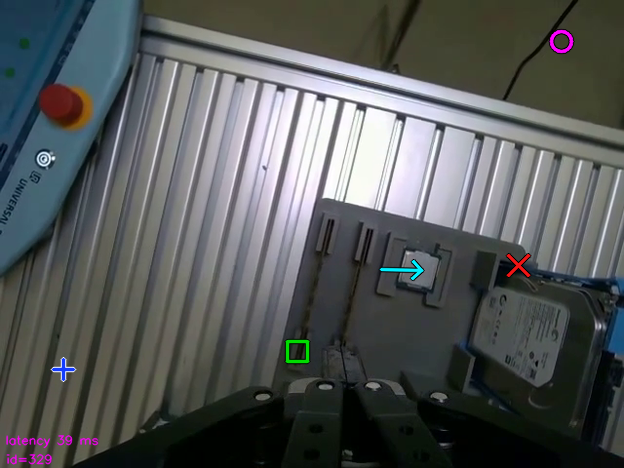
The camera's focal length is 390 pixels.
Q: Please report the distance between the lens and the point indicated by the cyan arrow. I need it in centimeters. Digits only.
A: 35.5
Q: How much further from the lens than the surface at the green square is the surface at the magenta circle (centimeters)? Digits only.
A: 75.0
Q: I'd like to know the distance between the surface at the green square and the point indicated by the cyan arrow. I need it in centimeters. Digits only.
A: 13.6
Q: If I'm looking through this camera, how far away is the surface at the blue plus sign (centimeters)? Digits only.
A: 37.1
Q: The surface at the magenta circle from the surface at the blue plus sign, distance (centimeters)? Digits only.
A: 139.3
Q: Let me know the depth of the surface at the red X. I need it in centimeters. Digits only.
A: 31.9
